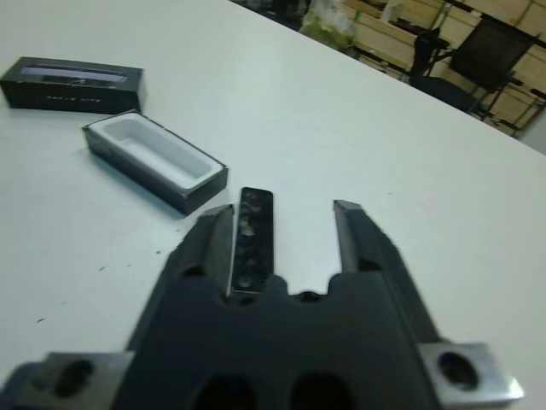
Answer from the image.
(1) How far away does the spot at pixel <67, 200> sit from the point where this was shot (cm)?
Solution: Close to 18.1 cm.
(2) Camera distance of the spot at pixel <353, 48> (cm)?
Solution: It's roughly 235.0 cm from the lens.
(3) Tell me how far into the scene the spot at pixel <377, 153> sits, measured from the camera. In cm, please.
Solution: The depth is 33.3 cm.
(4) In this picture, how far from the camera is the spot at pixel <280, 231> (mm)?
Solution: Somewhere near 209 mm.
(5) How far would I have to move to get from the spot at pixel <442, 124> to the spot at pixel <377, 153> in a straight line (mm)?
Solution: It's about 229 mm.
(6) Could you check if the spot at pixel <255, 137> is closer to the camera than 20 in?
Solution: Yes
